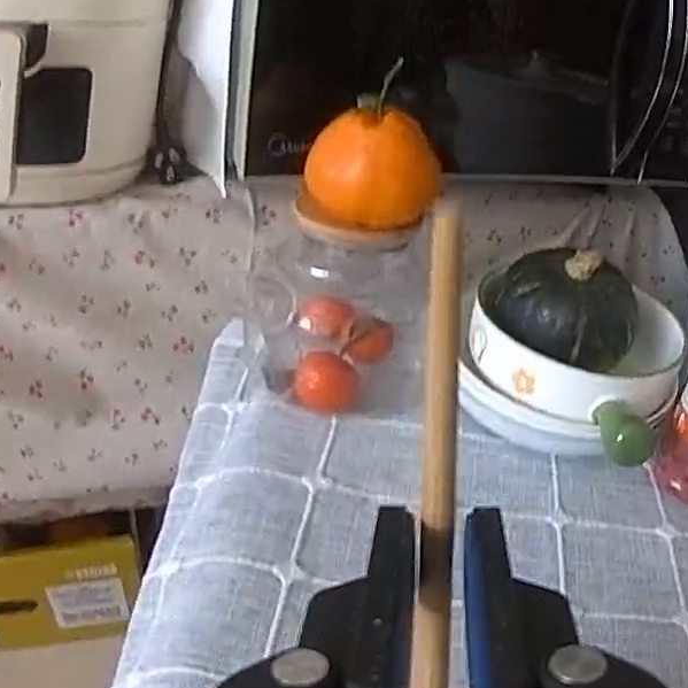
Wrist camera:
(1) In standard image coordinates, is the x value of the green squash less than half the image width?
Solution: no
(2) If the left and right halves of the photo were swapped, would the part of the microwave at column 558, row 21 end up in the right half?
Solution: no
